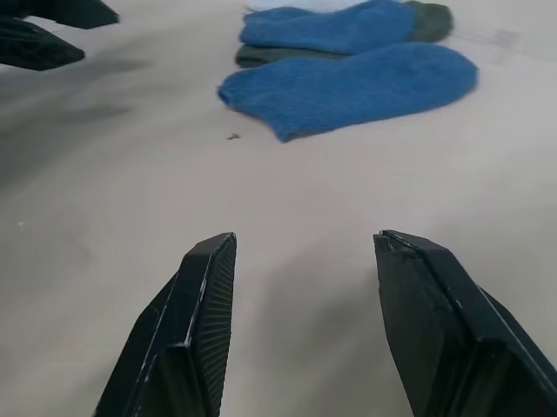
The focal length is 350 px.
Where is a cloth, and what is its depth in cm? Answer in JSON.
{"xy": [250, 56], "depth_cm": 29.8}
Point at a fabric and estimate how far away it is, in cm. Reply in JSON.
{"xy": [305, 95], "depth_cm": 23.5}
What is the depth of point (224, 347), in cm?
7.7
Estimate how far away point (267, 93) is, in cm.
24.2
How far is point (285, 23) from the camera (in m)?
0.316
